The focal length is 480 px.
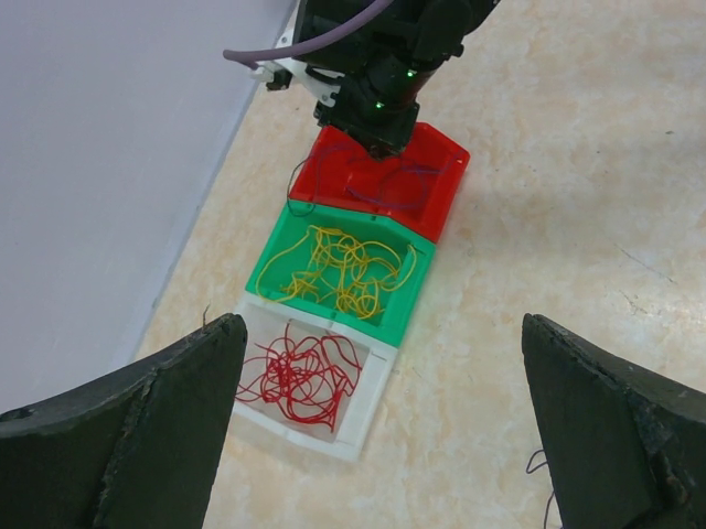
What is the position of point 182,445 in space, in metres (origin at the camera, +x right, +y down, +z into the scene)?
(-0.037, 0.040, 0.106)

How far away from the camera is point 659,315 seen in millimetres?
422

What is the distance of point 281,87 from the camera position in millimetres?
466

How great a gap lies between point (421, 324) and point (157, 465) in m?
0.443

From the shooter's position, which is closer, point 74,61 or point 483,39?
point 74,61

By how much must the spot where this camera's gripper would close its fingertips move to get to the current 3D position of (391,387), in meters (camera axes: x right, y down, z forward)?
(0.032, 0.112, 0.360)

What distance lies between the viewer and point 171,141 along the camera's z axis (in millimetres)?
735

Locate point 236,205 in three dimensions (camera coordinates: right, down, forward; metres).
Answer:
(-0.173, -0.088, 0.725)

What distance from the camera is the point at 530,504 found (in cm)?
41.1

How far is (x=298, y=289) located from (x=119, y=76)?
39.3cm

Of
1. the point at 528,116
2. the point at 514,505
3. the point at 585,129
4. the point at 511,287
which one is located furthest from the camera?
the point at 528,116

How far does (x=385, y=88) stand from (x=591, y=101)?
0.286 metres

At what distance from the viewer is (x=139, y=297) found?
2.374 feet

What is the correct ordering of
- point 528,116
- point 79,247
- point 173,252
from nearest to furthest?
point 528,116 → point 79,247 → point 173,252

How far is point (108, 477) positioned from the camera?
0.258 feet

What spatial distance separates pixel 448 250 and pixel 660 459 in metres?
0.478

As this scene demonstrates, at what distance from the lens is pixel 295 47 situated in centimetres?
36.2

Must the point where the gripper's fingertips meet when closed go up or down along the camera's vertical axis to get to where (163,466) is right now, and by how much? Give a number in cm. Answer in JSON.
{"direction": "down", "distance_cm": 2.1}

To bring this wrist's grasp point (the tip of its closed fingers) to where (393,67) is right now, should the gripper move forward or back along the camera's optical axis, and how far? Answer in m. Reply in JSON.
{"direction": "forward", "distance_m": 0.230}

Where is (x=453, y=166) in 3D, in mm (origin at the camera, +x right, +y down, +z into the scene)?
(117, -112, 542)

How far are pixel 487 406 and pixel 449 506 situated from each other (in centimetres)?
9.9

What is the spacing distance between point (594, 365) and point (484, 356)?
1.304 feet

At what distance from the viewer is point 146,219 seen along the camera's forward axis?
0.718 m

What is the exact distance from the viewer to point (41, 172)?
23.33 inches

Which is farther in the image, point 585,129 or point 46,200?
point 46,200

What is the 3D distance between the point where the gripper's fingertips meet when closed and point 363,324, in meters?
0.333

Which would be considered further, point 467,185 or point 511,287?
point 467,185
